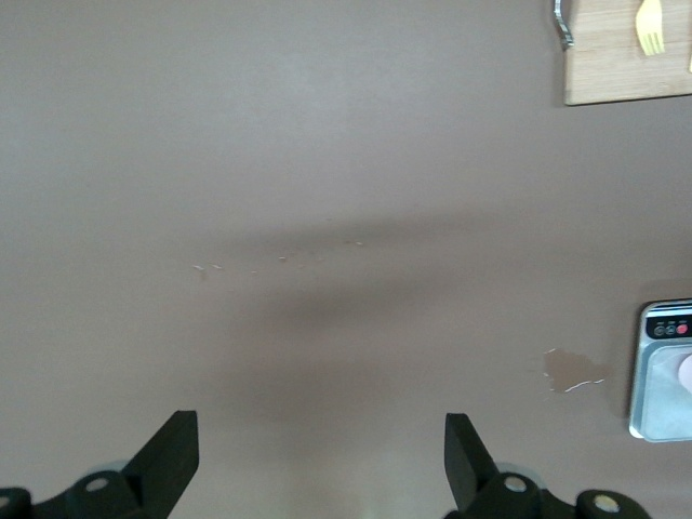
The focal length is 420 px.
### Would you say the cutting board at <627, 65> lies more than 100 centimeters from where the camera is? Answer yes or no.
No

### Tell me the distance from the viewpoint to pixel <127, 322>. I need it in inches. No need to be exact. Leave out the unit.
22

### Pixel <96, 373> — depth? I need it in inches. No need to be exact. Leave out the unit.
22

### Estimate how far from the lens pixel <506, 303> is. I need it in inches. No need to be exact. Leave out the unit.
22

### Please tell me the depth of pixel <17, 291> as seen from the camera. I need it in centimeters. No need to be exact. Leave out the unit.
53

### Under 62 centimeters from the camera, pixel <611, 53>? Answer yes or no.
Yes

